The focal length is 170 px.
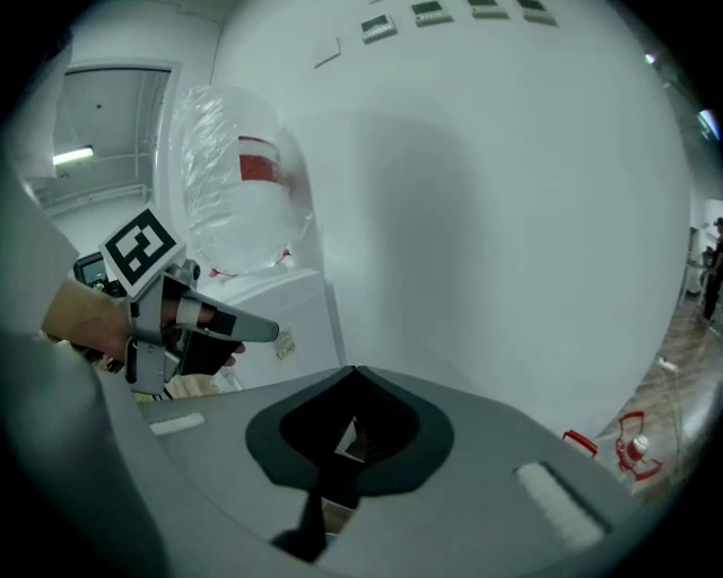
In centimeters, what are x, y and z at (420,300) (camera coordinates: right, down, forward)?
(13.0, 3.1, 35.8)

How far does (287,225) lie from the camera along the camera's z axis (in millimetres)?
371

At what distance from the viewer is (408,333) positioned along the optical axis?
401mm

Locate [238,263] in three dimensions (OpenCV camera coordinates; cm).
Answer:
(-27.1, -5.1, 33.0)

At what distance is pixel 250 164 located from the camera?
10.33 inches

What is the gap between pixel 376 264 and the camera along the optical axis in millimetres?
381

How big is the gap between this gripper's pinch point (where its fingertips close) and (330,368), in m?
0.415

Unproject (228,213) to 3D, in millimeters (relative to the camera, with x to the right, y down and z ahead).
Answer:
(-263, -145, 275)

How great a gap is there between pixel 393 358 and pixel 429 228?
0.347 meters

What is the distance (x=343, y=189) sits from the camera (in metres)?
0.354

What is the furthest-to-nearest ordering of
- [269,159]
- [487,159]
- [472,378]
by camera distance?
[472,378]
[269,159]
[487,159]

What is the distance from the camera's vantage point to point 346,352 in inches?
21.17

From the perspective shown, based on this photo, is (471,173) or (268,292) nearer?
(471,173)

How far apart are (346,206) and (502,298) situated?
380 mm

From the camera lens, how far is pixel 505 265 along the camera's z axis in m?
0.253

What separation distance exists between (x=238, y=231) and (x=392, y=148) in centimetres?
35.0

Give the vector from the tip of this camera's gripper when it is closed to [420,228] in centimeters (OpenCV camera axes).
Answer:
(12.2, -16.5, 20.3)

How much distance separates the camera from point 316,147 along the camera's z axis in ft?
1.127

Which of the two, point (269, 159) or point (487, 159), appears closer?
point (487, 159)

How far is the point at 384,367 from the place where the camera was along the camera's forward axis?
479mm

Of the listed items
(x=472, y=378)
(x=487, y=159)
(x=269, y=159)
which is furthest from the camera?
(x=472, y=378)

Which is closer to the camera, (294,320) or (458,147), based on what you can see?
(458,147)

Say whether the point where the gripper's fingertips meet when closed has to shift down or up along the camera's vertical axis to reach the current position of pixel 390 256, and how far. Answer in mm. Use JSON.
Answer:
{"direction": "up", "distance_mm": 117}

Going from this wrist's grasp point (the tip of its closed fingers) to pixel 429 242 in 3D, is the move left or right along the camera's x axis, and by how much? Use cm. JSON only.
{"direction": "right", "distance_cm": 13.9}

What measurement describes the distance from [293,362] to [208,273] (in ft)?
0.971

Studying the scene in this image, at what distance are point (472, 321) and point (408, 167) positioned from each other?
33.2 centimetres

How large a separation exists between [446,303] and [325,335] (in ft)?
1.062
